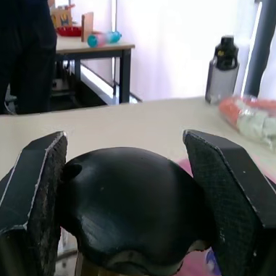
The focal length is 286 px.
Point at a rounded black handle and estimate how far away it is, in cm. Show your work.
Location: (131, 208)
Edge pixels: (57, 199), (214, 225)
Span in the image = √((214 − 57)² + (225 − 199)²) = 159 px
Physical span ≈ 4.2 cm
Distance = focal length × physical span ÷ span in the image = 286 × 4.2 ÷ 159 = 7.6 cm
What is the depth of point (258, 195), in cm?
6.1
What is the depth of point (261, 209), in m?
0.06
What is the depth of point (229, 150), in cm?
7.4
